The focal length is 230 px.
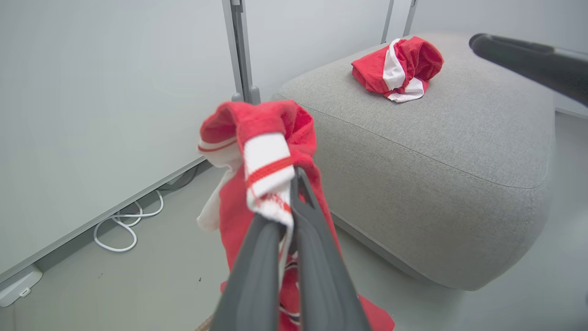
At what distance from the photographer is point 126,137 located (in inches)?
21.29

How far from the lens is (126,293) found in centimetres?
49.1

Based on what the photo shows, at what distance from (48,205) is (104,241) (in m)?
0.174

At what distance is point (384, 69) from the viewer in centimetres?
42.3

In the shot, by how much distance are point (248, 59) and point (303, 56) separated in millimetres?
290

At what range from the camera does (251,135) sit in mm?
77

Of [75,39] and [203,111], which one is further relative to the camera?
[203,111]

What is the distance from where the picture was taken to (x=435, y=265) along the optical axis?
0.370 meters

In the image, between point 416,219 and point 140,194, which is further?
point 140,194

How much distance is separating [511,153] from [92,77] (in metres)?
0.759

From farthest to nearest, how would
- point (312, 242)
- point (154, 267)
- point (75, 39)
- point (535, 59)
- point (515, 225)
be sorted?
point (154, 267), point (75, 39), point (515, 225), point (535, 59), point (312, 242)

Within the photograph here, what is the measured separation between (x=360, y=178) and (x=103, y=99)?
56.8 centimetres

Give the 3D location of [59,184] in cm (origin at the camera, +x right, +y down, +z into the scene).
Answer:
(-52.1, 5.7, 47.2)

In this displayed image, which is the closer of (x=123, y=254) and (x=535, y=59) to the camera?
(x=535, y=59)

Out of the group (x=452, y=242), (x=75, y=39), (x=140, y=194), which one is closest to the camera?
(x=452, y=242)

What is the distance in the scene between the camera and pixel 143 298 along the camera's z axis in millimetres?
485

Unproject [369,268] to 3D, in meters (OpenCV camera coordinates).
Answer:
(0.178, 0.261, 0.529)

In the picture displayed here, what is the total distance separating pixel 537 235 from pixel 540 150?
12.7 cm

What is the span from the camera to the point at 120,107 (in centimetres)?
50.7

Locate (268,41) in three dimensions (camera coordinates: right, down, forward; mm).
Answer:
(-87, -399, 753)

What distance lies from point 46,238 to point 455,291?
941mm

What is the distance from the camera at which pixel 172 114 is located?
1.998 ft

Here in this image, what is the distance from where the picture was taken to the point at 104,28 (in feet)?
1.399
